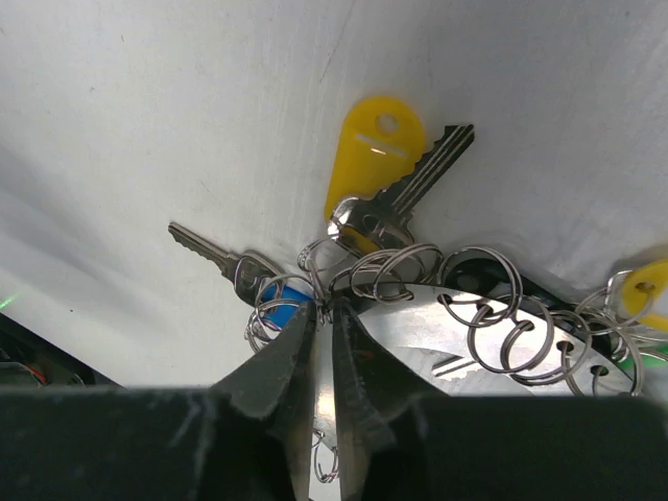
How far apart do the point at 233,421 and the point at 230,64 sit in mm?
105

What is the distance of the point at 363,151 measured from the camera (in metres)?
0.117

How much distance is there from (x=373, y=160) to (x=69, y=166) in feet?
0.434

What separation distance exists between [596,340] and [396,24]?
0.095m

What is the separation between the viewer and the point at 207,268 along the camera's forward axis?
0.181m

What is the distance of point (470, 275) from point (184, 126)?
9.7 cm

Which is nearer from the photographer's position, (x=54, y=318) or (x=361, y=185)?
(x=361, y=185)

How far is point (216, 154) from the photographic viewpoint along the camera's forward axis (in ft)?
0.464

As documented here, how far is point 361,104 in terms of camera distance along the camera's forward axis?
11.1 cm

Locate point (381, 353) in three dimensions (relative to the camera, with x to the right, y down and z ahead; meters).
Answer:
(0.010, 0.022, 0.097)

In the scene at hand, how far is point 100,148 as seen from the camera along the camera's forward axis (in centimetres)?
16.4

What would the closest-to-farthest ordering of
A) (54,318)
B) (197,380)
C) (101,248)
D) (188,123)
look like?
1. (188,123)
2. (101,248)
3. (197,380)
4. (54,318)

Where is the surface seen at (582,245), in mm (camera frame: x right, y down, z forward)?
(60, -1, 109)

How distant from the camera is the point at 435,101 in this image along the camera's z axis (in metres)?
0.103

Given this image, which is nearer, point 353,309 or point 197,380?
point 353,309

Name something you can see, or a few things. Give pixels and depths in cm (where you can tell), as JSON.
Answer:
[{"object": "yellow tag", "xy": [371, 157], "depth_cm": 11.7}, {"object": "blue tag", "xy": [287, 308]}]

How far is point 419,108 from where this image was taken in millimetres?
105

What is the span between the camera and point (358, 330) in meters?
0.112
